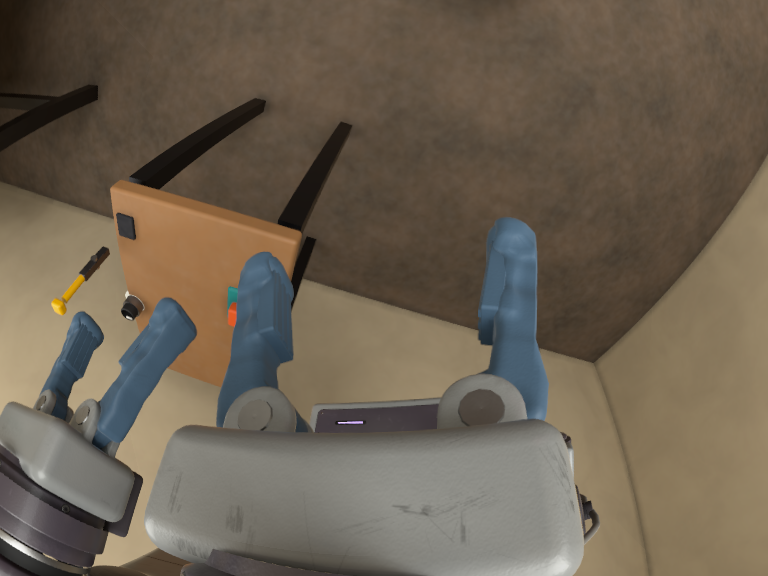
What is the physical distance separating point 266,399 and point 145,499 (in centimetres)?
113.2

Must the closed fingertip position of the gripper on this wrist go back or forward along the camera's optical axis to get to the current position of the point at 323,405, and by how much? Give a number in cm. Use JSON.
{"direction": "forward", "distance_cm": 43.0}

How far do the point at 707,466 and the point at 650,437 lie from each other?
1.397ft

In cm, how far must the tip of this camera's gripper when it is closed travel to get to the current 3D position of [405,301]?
159.1

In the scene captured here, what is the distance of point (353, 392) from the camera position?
1.296m

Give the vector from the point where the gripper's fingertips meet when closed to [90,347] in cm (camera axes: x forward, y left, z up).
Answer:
(2.5, 17.4, -4.6)

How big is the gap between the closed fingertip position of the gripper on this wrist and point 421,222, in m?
1.315

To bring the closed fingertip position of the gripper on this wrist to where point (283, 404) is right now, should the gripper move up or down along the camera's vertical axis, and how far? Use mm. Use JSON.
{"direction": "down", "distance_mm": 38}

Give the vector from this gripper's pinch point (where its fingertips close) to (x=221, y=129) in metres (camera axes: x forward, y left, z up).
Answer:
(0.685, 0.452, 0.430)

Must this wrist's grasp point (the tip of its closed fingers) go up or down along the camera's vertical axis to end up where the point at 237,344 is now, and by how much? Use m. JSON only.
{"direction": "down", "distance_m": 0.028}

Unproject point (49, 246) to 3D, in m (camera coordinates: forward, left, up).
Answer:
(1.124, 1.686, 0.209)

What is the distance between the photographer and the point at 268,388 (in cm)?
7.7

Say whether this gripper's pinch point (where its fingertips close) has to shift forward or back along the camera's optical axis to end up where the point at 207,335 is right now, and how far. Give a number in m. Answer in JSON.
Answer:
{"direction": "forward", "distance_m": 0.616}

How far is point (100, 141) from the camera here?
112.4 centimetres

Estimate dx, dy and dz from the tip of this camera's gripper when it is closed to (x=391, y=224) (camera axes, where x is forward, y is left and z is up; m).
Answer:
(1.293, -0.032, 0.255)

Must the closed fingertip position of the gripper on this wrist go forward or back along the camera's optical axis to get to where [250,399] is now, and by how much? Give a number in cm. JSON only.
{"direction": "back", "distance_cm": 4.8}

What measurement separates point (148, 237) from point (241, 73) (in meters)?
0.814

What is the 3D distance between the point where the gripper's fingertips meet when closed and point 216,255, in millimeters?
551

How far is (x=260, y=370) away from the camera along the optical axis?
8.6 cm

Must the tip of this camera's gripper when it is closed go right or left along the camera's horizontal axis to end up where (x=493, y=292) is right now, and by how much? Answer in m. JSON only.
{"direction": "right", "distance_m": 0.029}
